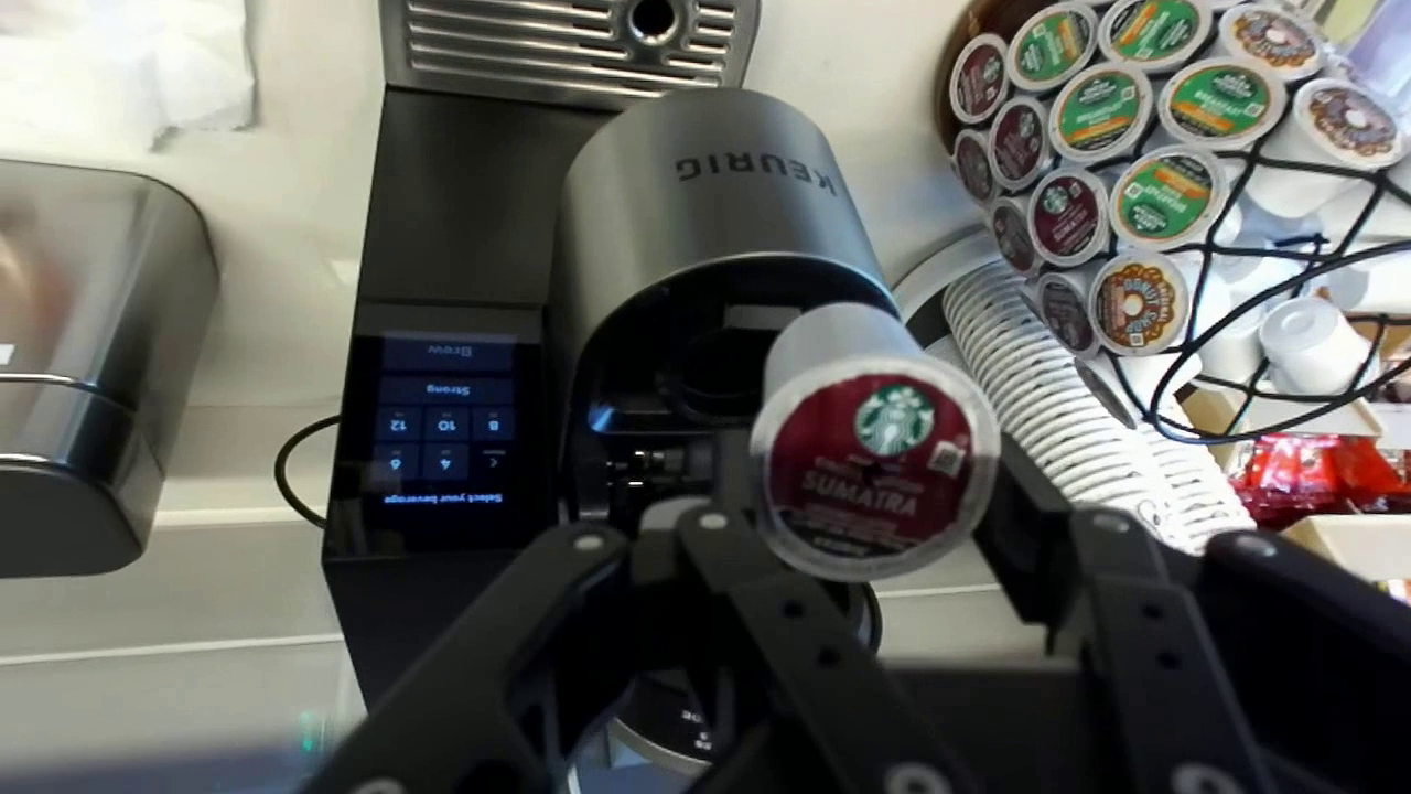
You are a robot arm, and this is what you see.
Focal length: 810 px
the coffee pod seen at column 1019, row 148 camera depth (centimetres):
45.9
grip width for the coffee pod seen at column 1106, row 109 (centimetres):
4.9
